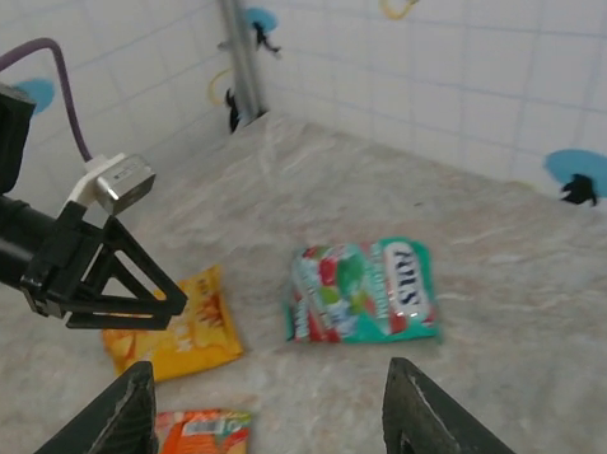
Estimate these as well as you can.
Approaching the teal packet at (367, 291) to sweep it apart from the orange snack packet at (200, 340): come at it from the right or left, in camera terms?
Left.

Which side of the orange snack packet at (200, 340), right or left from the camera's view, is nearer to the teal packet at (367, 291) for a hand to reach in?
Right.

